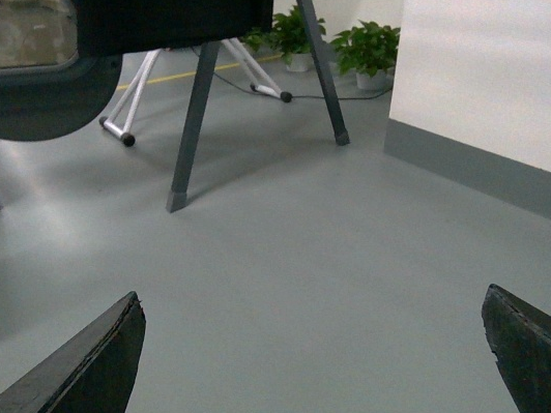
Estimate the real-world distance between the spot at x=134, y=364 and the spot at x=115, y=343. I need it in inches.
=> Approximately 0.6 inches.
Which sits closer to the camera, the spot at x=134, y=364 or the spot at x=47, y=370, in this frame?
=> The spot at x=47, y=370.
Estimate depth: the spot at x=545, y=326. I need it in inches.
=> Approximately 3.2 inches.
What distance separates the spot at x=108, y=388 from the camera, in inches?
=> Approximately 3.2 inches.
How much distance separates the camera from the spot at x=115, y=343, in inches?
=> Approximately 3.3 inches.
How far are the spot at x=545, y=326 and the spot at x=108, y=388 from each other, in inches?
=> Approximately 3.5 inches.
